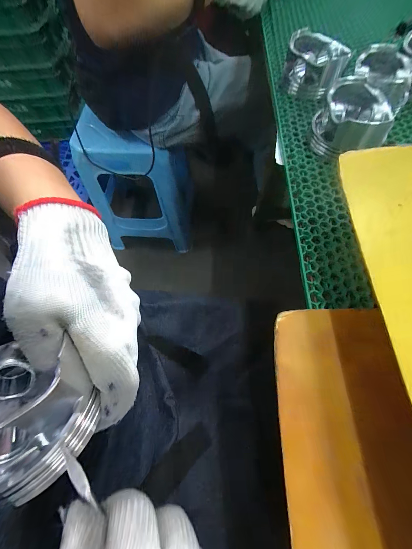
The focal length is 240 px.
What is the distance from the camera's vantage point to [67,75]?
0.851 m

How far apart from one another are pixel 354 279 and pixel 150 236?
0.801 m

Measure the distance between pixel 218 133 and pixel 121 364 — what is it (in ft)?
2.269

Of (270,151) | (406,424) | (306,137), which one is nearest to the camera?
(406,424)

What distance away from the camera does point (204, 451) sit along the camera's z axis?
357 millimetres

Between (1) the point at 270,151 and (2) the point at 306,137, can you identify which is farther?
(1) the point at 270,151

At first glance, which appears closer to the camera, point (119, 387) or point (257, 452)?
point (119, 387)

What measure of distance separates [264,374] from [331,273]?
0.830 feet

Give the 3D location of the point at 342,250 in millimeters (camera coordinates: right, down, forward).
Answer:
(135, -24, 237)

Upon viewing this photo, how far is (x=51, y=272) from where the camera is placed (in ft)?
0.438

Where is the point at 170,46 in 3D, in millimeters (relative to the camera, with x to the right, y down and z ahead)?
(-68, -436, 455)

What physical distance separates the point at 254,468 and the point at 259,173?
2.772 ft

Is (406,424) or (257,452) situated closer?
(406,424)

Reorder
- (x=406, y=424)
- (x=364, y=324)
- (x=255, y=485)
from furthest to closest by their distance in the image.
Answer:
(x=255, y=485)
(x=364, y=324)
(x=406, y=424)

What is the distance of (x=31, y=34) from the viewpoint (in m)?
0.789

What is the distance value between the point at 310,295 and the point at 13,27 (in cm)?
121.9

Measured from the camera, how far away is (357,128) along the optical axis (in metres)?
0.259

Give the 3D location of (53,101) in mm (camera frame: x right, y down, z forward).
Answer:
(-590, -668, 920)

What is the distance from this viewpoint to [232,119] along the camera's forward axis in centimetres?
61.6

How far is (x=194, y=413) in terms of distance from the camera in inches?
14.63

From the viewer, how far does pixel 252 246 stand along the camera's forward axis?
115.8cm

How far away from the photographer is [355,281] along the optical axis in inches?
8.66

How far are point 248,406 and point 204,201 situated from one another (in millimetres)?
854
